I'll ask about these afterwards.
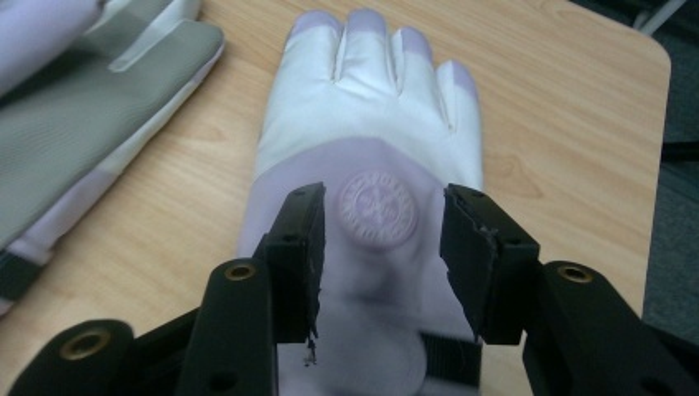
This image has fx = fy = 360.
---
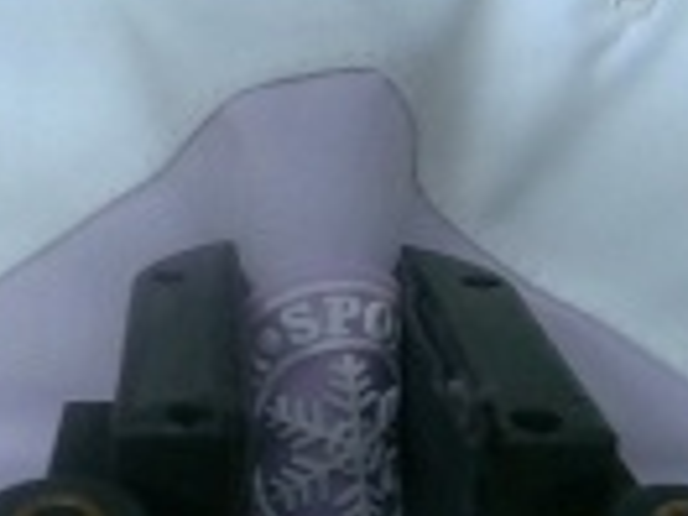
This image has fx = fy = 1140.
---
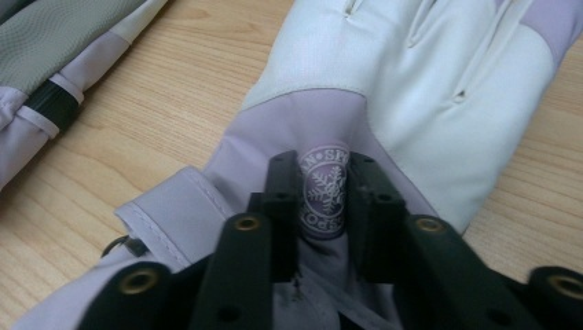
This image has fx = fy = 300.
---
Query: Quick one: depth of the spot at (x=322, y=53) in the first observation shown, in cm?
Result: 17.5cm
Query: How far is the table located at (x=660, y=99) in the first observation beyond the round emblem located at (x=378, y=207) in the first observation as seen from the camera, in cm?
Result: 12.8cm
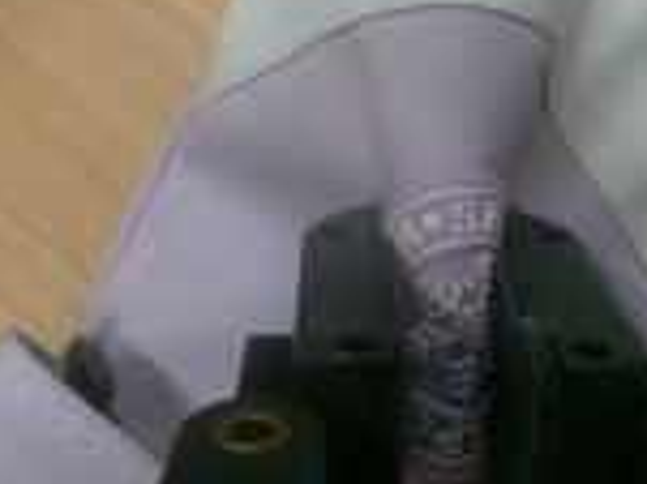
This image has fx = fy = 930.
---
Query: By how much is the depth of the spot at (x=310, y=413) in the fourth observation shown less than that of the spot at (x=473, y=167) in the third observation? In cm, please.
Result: 3.0cm
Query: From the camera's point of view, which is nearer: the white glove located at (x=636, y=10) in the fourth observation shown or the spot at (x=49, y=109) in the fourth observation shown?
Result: the white glove located at (x=636, y=10) in the fourth observation shown
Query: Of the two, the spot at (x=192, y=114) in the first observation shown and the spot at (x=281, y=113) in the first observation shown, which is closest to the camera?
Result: the spot at (x=281, y=113) in the first observation shown
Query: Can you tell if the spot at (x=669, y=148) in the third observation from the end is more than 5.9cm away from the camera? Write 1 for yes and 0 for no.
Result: 1
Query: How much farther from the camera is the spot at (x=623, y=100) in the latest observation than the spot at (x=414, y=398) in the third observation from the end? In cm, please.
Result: 2.5cm
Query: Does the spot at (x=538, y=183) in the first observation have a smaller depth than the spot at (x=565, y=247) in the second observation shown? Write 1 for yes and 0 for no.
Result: 0
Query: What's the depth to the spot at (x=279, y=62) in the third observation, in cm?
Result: 11.3cm
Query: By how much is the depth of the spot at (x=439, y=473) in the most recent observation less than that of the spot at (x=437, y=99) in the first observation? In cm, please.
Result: 7.9cm
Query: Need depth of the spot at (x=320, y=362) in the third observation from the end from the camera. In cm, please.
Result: 9.3cm
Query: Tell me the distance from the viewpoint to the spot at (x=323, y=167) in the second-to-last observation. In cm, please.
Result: 9.3cm
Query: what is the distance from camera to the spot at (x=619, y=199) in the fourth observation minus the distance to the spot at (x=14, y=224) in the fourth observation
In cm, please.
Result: -13.9cm
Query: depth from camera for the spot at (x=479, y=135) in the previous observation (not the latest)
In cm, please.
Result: 10.4cm
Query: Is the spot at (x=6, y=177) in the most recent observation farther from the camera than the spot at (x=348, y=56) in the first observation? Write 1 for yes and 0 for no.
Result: 1
